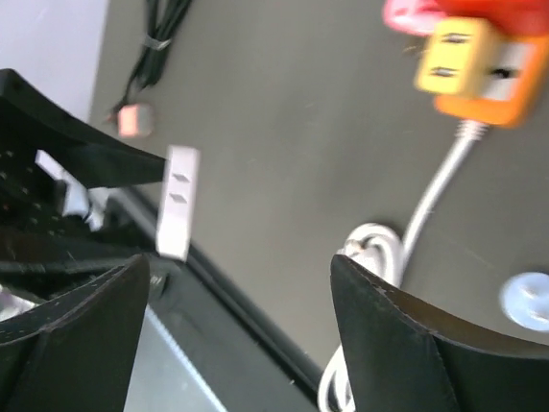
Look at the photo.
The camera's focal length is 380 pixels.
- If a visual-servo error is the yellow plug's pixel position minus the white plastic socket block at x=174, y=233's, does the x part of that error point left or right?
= right
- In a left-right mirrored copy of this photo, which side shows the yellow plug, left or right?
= left
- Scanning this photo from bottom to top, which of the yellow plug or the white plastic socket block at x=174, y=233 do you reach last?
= the yellow plug
